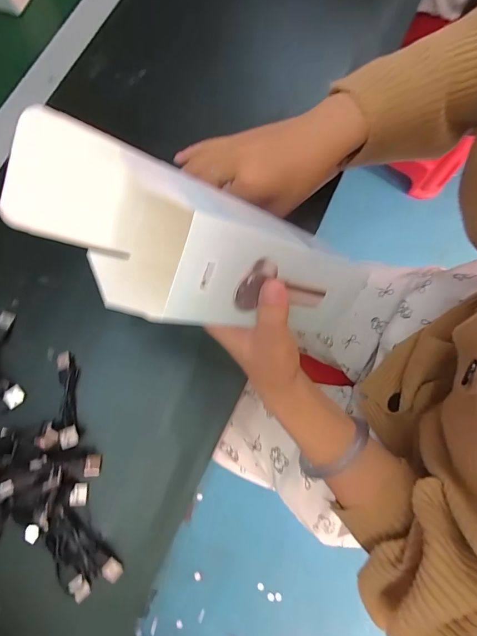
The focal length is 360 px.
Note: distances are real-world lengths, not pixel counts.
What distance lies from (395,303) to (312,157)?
0.27 m

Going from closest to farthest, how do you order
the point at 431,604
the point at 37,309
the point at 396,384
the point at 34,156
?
the point at 34,156, the point at 431,604, the point at 37,309, the point at 396,384

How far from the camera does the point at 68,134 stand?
0.17 meters

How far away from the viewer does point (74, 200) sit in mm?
188

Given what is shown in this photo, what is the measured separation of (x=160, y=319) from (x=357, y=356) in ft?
1.25

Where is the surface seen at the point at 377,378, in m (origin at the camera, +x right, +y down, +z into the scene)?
(0.156, 0.070, 0.424)

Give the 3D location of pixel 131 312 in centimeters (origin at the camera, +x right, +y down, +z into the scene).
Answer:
(-5.7, -0.3, 17.8)

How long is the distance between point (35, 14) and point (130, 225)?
1.401ft

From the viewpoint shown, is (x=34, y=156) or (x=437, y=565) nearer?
(x=34, y=156)

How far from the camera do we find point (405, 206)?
1.29 metres

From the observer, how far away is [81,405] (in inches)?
11.60

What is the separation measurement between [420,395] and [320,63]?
1.604 feet

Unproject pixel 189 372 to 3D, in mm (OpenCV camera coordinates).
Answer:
(-49, 51, 325)

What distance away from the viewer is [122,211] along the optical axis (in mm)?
205

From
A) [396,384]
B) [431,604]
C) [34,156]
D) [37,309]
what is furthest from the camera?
[396,384]

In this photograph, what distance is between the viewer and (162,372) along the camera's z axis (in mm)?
321

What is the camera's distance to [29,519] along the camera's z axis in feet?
0.85

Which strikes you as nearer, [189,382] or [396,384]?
[189,382]

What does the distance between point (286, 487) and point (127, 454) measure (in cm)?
19.6

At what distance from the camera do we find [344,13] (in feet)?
1.67

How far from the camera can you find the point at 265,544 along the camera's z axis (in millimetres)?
980

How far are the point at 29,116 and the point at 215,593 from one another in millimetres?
1109

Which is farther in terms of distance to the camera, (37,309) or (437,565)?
(37,309)
